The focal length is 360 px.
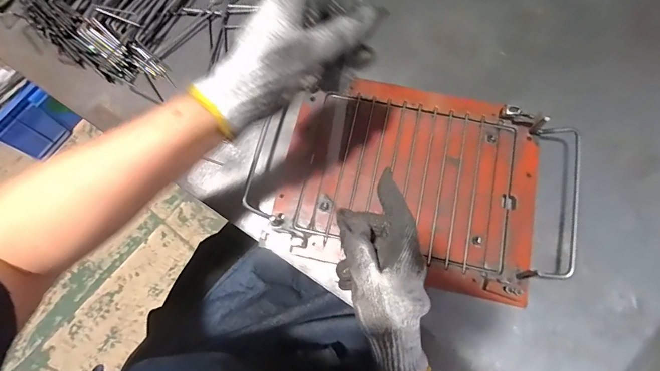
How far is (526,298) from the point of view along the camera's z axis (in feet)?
1.32

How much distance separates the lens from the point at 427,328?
414mm

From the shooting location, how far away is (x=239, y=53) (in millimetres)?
251

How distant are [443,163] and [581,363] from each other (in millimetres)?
264

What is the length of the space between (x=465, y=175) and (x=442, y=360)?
0.21 metres

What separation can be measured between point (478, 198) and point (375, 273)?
0.20 metres

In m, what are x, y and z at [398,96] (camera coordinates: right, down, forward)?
(0.090, -0.117, 0.473)

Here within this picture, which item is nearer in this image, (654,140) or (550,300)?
(550,300)

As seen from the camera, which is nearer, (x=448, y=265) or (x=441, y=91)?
(x=448, y=265)

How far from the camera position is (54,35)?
0.47m

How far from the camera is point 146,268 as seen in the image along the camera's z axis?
3.705ft

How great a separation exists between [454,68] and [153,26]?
0.42 metres

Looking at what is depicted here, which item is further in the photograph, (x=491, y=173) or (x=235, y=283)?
(x=235, y=283)

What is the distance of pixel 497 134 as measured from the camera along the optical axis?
17.93 inches

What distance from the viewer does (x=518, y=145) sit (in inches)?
17.79

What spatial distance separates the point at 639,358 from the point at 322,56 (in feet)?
1.50

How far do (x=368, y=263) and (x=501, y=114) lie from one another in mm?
286

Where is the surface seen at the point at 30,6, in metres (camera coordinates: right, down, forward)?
(-0.380, -0.228, 0.461)

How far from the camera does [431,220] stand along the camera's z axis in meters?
0.43

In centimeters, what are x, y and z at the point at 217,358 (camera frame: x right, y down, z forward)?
(-8.9, 13.8, 29.0)

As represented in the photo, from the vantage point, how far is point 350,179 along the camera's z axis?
0.45 m
